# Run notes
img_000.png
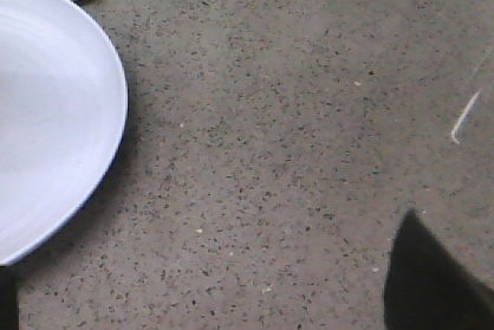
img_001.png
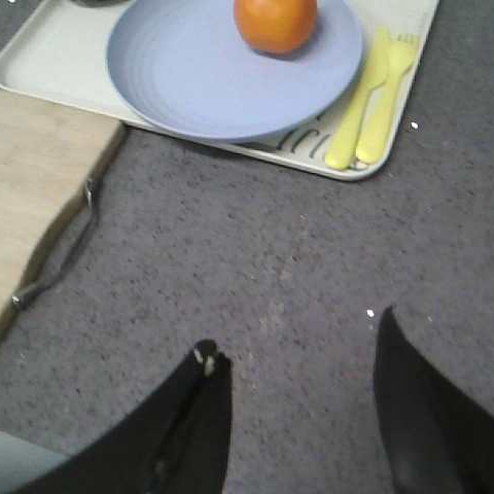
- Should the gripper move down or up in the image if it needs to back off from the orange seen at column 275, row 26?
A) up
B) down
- B
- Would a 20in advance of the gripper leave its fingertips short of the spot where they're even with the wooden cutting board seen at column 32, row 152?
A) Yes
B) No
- B
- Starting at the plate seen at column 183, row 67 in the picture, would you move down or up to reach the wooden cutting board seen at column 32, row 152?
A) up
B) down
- B
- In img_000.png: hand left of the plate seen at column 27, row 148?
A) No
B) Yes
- A
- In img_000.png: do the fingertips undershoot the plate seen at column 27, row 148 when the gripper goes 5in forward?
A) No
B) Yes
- B
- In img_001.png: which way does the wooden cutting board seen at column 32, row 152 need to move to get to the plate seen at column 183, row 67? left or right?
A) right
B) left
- A
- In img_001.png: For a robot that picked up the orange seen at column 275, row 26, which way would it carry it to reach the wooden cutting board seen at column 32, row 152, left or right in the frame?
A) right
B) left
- B
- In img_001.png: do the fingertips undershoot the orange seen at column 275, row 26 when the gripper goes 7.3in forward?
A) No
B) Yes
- B
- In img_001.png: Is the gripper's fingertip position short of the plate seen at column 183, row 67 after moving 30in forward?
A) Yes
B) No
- B
